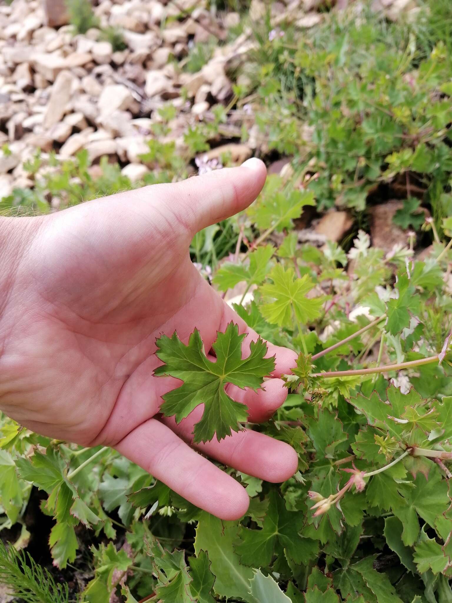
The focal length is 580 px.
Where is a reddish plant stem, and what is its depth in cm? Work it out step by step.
Position in the image: (380, 368)
Edges: (312, 375), (437, 360)
Apparent size = sqrt((437 - 312)**2 + (375 - 360)**2) = 126 px
Physical size ~ 6.3 cm
Depth = focal length * physical size / apparent size = 580 * 6.3 / 126 = 29.0 cm
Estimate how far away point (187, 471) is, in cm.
29.9
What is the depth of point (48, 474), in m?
0.305
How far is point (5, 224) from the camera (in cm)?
32.5
